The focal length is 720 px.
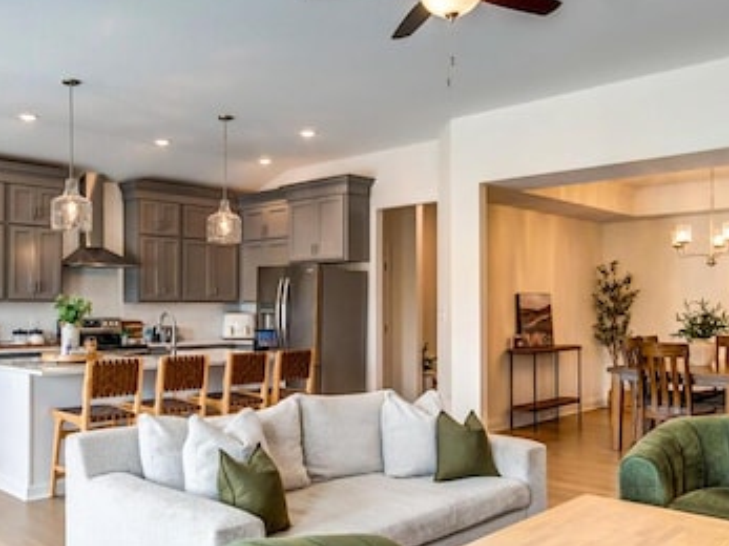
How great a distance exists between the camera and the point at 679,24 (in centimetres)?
433

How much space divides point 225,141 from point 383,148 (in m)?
1.60

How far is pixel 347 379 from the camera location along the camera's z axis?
7.50 metres

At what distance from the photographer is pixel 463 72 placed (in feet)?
16.7

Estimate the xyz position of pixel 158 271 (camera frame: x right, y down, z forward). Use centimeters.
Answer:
(-229, -1, 774)

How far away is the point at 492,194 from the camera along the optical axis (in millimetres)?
6579

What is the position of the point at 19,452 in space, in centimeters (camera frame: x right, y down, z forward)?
(-235, 122, 459)

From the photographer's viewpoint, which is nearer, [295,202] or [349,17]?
[349,17]

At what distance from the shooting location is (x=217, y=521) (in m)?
2.48

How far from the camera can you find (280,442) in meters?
3.47

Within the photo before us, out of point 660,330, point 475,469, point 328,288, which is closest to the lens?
point 475,469

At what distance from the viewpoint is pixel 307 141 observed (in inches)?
277

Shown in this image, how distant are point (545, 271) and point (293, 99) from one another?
14.4 ft

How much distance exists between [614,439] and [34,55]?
19.7 ft

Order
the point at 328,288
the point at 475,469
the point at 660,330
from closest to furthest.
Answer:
1. the point at 475,469
2. the point at 328,288
3. the point at 660,330

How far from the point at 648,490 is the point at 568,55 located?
8.76 feet

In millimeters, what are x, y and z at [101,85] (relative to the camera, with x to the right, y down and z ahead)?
(-1877, -1346, 4970)

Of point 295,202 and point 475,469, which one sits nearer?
point 475,469

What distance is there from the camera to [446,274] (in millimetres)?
6302

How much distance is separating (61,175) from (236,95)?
260cm

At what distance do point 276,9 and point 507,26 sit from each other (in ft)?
4.37

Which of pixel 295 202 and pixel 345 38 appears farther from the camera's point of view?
pixel 295 202

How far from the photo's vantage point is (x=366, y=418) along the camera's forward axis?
3.96 m
